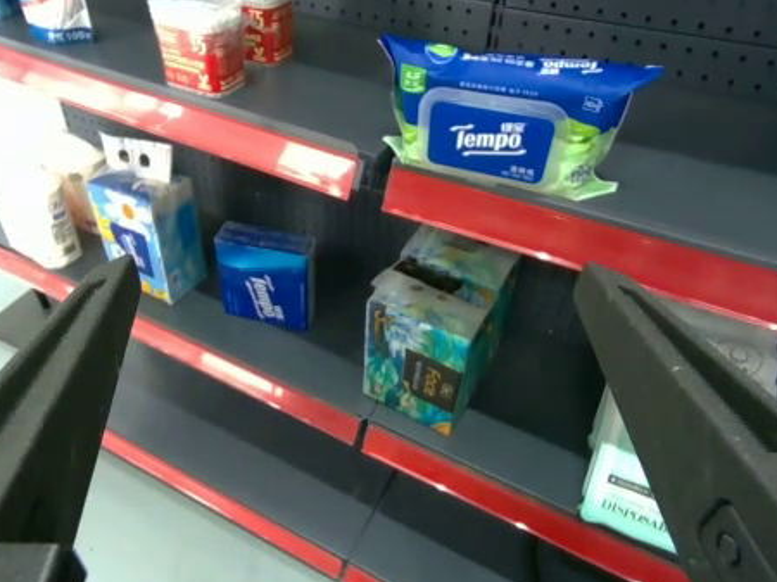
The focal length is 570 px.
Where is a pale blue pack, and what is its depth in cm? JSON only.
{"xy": [144, 211], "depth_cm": 85.6}
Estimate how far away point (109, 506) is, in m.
1.30
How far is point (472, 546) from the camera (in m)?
1.03
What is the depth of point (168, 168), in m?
0.86
